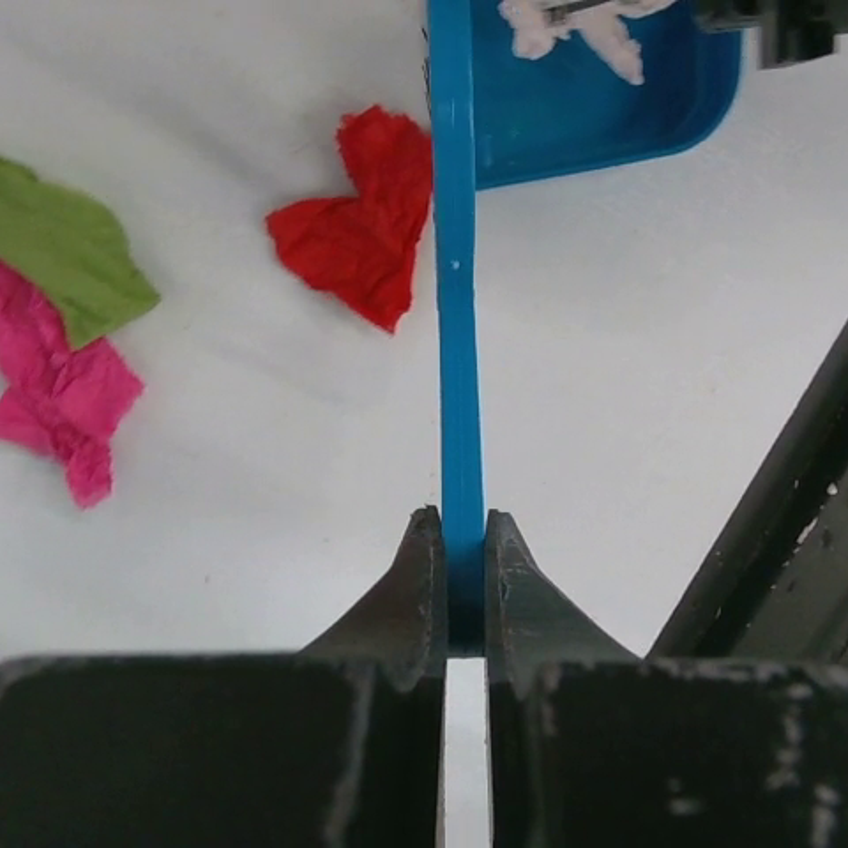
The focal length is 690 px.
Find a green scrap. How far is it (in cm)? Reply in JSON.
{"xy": [41, 228], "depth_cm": 24.6}
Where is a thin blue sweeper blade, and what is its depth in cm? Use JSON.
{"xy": [453, 265], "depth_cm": 12.9}
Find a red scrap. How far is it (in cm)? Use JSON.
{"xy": [363, 232], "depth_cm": 27.9}
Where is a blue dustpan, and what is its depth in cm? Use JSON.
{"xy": [615, 106], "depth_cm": 28.1}
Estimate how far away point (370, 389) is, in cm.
30.1
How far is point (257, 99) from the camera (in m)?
0.266
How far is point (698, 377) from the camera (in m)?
0.326
